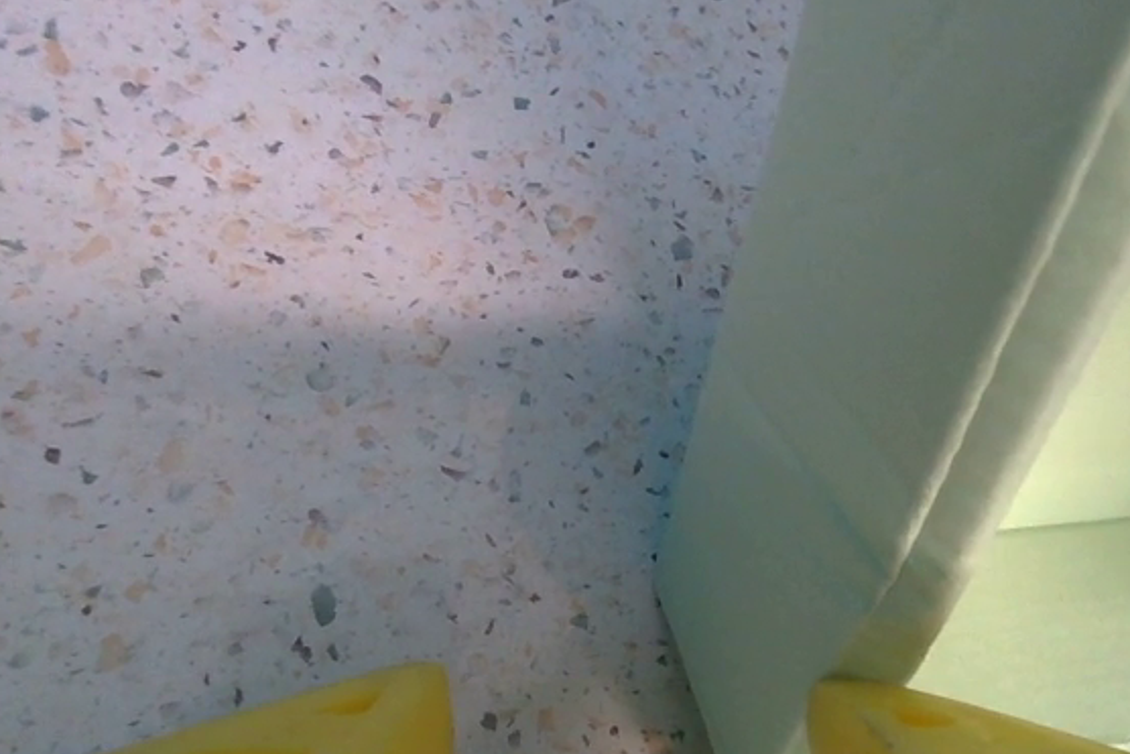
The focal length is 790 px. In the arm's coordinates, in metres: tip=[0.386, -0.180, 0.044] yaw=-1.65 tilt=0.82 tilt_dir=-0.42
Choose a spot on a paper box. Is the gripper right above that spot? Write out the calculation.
Paper box: at (996, 366)
Spot straight below the gripper: (569, 695)
Error right in the picture ≈ 0.014 m
Error up in the picture ≈ 0.029 m
Picture right, in the arm's axes = (cos(yaw), sin(yaw)) = (cos(-1.65), sin(-1.65)) = (-0.079, -0.997)
Picture up, in the arm's axes = (-sin(yaw), cos(yaw)) = (0.997, -0.079)
Move = error right × picture right + error up × picture up = 0.014 × (-0.079, -0.997) + 0.029 × (0.997, -0.079) = (0.028, -0.016) m
New position = tip + move = (0.386, -0.180) + (0.028, -0.016) = (0.414, -0.196) m
Distance to move = √(0.028² + (-0.016)²) = 0.032 m
Lined up (within 0.02 m)? 0.032 ≥ 0.02, so no
